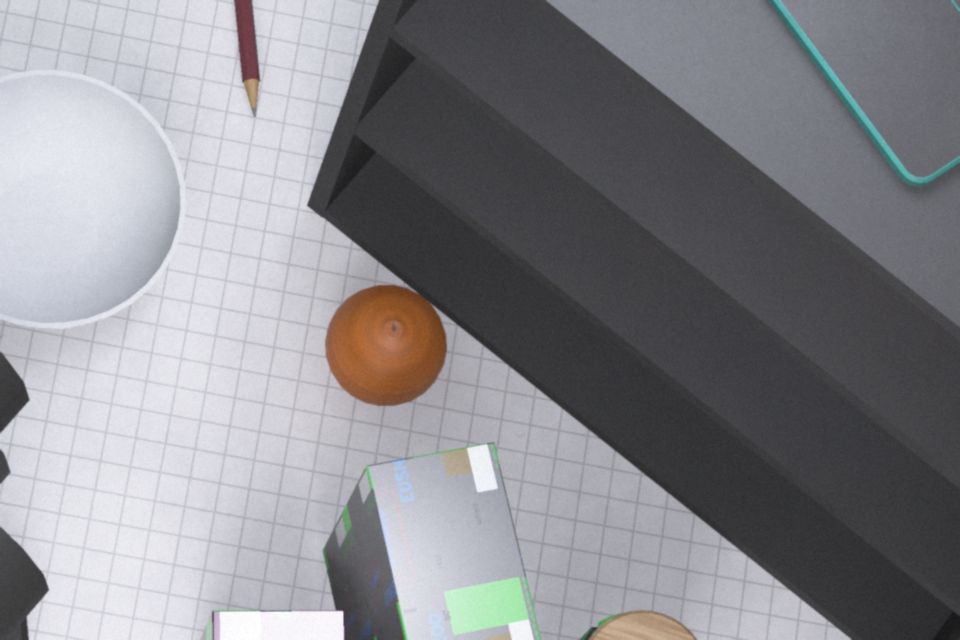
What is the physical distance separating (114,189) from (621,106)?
0.371 metres

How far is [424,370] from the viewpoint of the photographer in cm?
186.9

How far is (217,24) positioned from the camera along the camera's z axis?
77.37 inches

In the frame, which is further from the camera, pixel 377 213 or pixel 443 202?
pixel 377 213

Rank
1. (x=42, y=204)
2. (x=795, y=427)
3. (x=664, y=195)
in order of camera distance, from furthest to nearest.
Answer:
(x=42, y=204) > (x=795, y=427) > (x=664, y=195)

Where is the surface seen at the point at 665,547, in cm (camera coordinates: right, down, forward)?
(10.6, 13.0, 191.6)

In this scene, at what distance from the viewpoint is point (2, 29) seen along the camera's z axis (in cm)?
194.3

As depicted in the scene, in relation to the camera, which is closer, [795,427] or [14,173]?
[795,427]

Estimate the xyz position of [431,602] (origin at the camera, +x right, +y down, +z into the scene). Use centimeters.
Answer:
(-2.4, 14.2, 168.9)

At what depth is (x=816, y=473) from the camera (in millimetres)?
1783

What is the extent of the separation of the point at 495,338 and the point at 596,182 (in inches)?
11.02

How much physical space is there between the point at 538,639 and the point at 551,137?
25.3cm

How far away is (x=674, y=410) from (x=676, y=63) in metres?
0.432

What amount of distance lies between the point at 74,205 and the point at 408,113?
0.741 ft

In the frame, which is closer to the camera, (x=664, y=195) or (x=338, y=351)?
(x=664, y=195)

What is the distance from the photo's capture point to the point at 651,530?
1.918 meters

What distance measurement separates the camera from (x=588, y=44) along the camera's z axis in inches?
60.53

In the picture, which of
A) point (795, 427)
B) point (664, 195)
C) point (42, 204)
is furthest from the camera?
point (42, 204)

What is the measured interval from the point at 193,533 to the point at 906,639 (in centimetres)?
40.8

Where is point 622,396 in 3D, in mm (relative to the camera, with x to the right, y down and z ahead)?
(82, 44, 1926)

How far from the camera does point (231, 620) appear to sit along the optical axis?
174.0 cm

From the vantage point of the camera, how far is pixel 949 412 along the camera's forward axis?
1.654 metres

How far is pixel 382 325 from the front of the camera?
1861 mm
